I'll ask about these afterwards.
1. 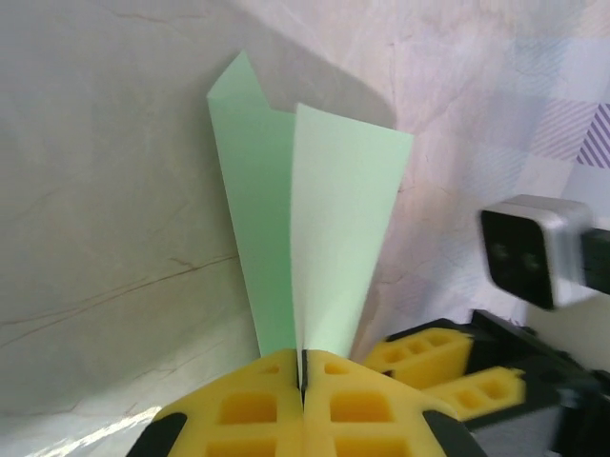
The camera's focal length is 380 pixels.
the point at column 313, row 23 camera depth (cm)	9.2
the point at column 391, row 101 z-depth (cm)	12.9
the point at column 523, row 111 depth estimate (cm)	25.0
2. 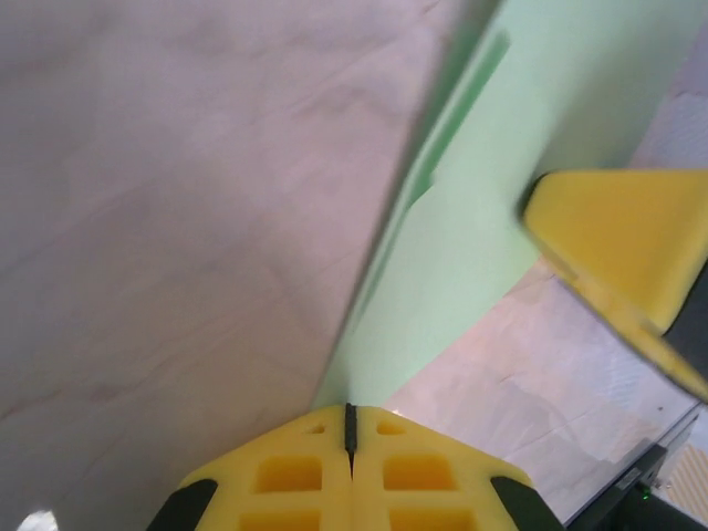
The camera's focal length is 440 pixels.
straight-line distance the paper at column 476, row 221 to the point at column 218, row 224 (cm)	6.3
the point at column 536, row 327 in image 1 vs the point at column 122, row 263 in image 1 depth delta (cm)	9.9
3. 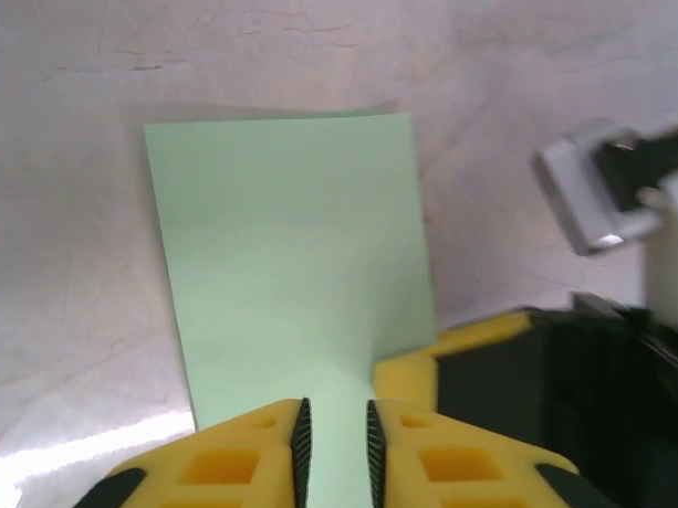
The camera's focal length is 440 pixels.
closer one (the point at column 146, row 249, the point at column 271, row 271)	point at column 146, row 249
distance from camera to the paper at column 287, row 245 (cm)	16.4
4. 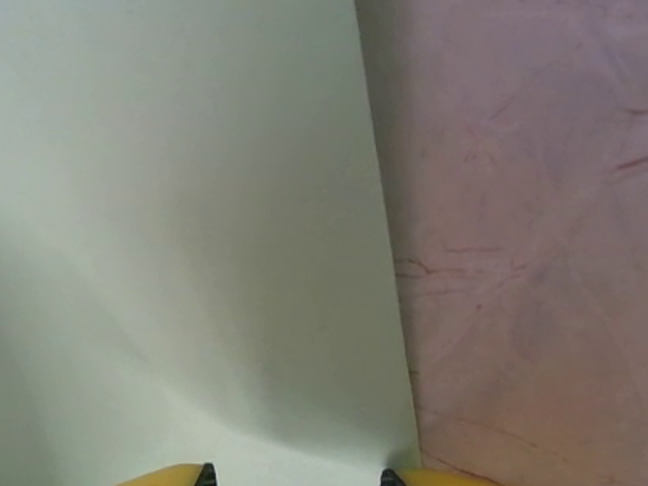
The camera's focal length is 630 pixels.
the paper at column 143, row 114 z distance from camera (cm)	8.1
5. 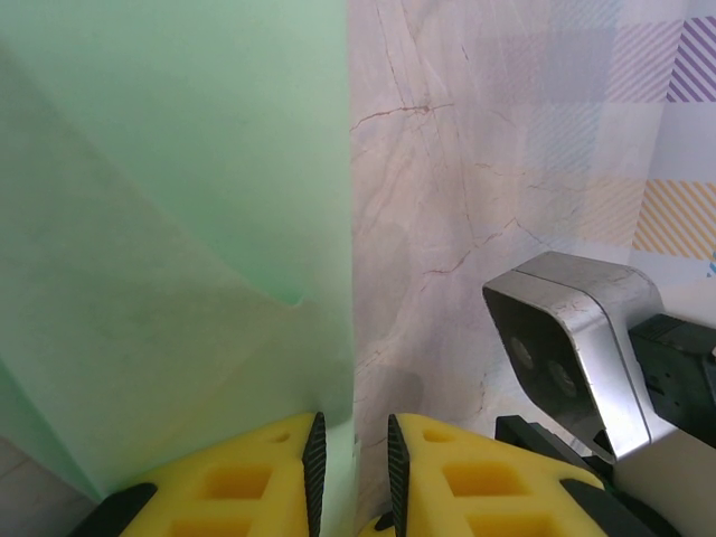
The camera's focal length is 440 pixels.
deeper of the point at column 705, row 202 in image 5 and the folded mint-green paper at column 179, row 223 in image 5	point at column 705, row 202 in image 5
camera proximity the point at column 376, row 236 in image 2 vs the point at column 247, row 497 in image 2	point at column 247, row 497 in image 2
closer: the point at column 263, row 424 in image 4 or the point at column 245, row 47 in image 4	point at column 245, row 47 in image 4
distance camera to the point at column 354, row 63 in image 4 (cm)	6.5
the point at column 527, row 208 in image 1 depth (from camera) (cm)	15.6
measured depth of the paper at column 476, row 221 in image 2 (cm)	10.2
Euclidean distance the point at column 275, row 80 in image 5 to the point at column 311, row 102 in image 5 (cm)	0.9
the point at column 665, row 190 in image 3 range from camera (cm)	12.5
